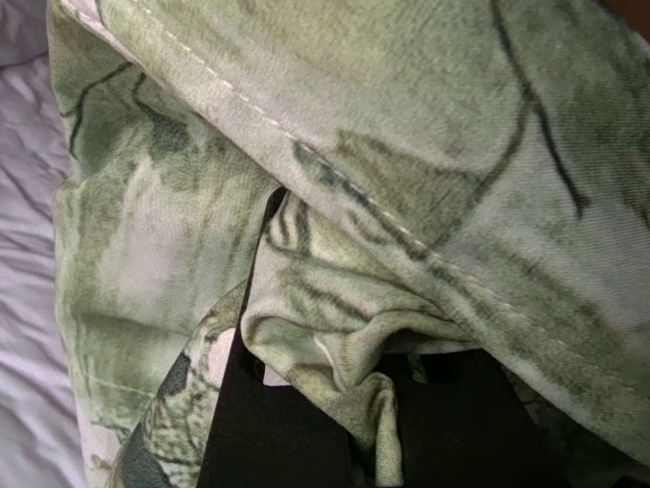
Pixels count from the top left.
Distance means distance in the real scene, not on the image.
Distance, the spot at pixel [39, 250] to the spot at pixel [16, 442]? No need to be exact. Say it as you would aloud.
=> ten inches
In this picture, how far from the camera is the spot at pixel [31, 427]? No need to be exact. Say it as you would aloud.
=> twenty inches
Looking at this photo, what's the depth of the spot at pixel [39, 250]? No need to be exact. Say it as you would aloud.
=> twenty-six inches
